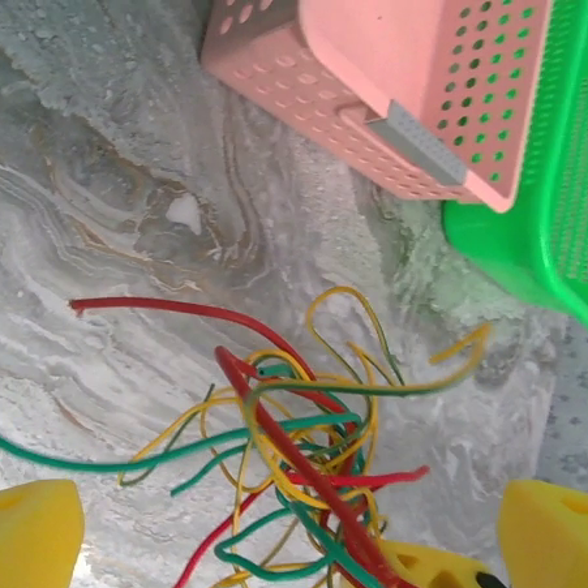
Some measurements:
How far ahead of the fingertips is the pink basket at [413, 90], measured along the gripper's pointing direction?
34.6 centimetres
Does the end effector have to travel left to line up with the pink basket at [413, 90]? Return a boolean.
false
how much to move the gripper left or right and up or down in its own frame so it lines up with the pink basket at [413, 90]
9.4 centimetres right / 5.8 centimetres up
